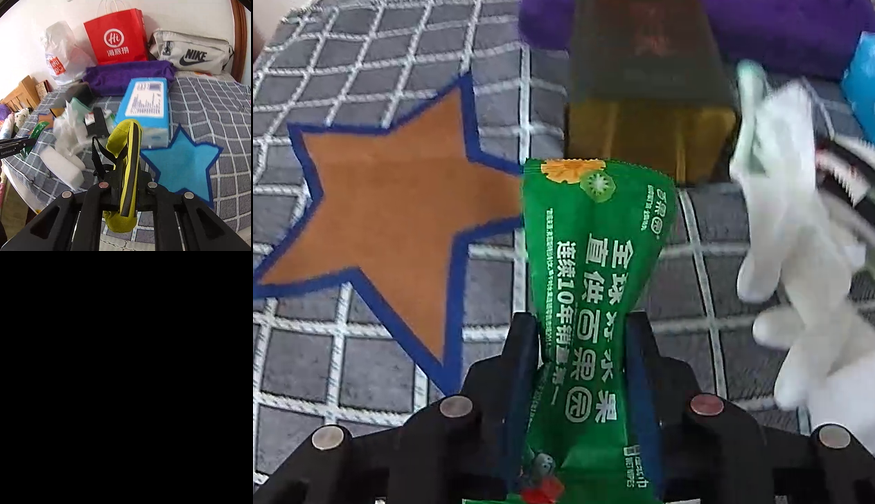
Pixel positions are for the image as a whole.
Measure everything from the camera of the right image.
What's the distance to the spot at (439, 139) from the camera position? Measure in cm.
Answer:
23.1 centimetres
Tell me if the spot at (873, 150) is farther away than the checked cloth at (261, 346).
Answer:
Yep
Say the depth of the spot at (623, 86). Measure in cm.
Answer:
17.1 centimetres
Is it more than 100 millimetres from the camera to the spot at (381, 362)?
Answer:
Yep
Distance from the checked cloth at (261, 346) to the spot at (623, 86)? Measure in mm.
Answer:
212 millimetres
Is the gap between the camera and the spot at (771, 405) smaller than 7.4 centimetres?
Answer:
Nope
